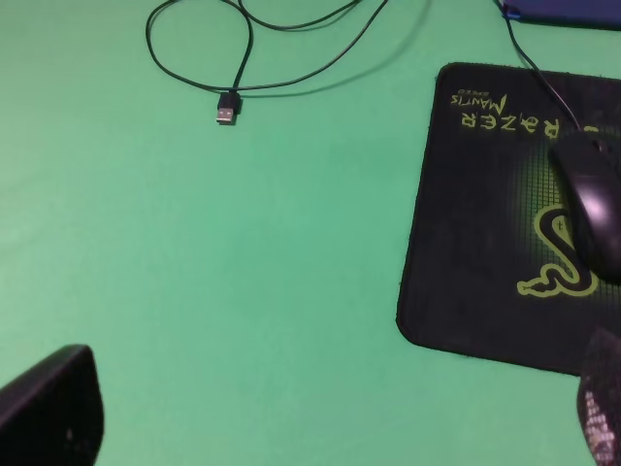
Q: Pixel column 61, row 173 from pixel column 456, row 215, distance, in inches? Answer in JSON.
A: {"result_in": 11.5}
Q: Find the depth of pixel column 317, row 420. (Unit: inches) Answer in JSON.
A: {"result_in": 13.4}
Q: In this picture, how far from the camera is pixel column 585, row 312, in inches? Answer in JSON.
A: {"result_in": 14.3}
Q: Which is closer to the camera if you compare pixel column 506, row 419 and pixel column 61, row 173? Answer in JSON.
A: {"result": "pixel column 506, row 419"}
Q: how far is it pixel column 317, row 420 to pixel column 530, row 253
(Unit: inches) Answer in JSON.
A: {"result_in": 6.9}
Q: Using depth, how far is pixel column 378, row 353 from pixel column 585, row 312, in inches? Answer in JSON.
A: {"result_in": 5.1}
